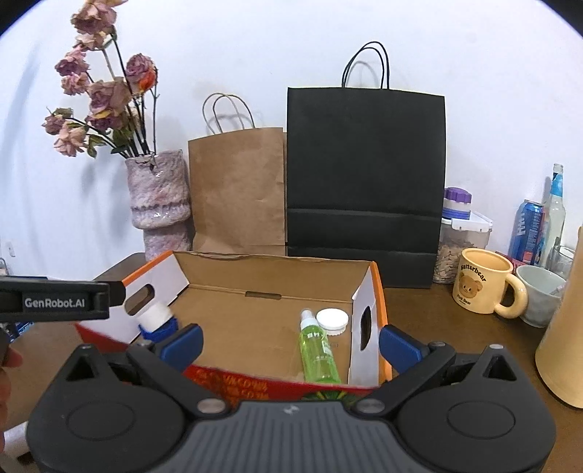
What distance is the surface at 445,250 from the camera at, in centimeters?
42.1 cm

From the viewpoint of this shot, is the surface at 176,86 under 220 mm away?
no

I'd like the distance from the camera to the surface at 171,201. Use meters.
0.486 m

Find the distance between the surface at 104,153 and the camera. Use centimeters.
57.4 cm

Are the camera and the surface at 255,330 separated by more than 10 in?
yes

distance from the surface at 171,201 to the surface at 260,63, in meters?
0.334 m

